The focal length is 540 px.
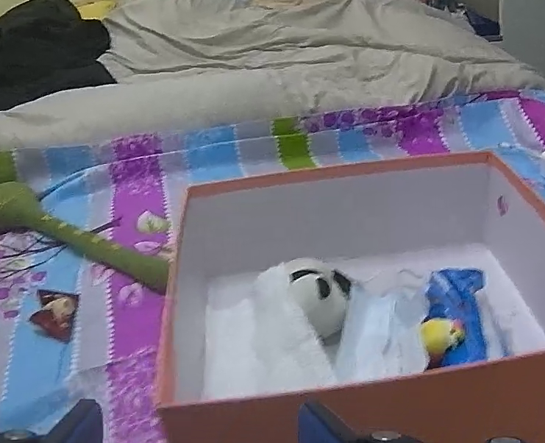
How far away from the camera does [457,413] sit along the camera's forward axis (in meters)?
0.319

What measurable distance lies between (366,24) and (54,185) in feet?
2.761

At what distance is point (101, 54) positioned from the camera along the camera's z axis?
1.229 metres

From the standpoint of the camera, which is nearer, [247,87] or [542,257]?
[542,257]

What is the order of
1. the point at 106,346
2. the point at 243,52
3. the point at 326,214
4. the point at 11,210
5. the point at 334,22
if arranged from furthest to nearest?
the point at 334,22
the point at 243,52
the point at 11,210
the point at 326,214
the point at 106,346

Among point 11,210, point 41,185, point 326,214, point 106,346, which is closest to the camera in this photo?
point 106,346

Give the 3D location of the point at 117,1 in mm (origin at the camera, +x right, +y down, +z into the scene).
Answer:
(-564, -855, 1912)

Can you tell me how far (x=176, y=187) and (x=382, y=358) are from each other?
0.448 meters

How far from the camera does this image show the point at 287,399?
0.302 meters

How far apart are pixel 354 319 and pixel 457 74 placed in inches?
25.98

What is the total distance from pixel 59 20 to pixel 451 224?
107.7cm

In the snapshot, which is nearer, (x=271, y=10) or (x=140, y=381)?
(x=140, y=381)

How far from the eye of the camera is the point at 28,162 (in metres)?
0.840

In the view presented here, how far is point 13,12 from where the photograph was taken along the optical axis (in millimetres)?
1285

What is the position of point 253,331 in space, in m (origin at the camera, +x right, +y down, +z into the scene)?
(-0.018, 0.107, 0.525)

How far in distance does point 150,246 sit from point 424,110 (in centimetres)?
51.6

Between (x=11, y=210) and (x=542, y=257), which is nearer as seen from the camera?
(x=542, y=257)

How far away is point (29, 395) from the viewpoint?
0.472 metres

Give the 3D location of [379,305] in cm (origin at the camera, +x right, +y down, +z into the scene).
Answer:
(10.3, 7.7, 51.0)

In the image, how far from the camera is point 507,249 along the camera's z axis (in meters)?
0.553

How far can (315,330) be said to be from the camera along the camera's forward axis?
472 millimetres

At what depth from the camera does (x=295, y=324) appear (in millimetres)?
461

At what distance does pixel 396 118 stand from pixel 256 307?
1.635ft
